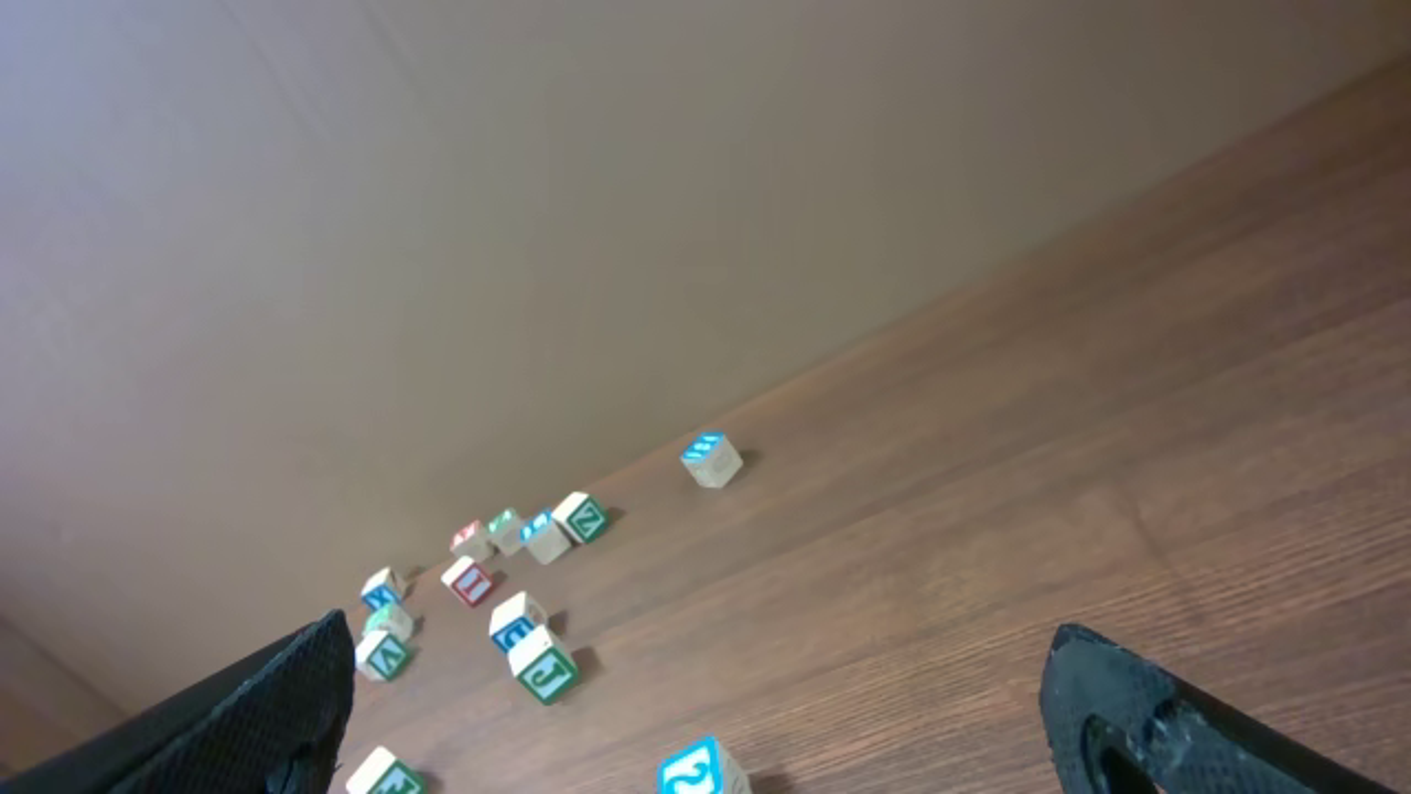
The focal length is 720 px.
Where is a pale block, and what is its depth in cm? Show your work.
Location: (516, 616)
Opposite edges: (492, 636), (536, 603)
Size in pixels = sqrt((536 - 492)^2 + (636 - 603)^2) = 55 px
True size ≈ 3.6 cm
Distance from the camera = focal length * true size / size in pixels = 720 * 3.6 / 55 = 47.1 cm
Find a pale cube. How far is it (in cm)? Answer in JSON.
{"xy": [713, 462], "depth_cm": 53.9}
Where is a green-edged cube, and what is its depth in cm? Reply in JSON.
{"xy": [580, 514], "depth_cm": 59.6}
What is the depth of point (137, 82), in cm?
55.9
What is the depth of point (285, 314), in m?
0.641
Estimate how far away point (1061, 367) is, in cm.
42.7
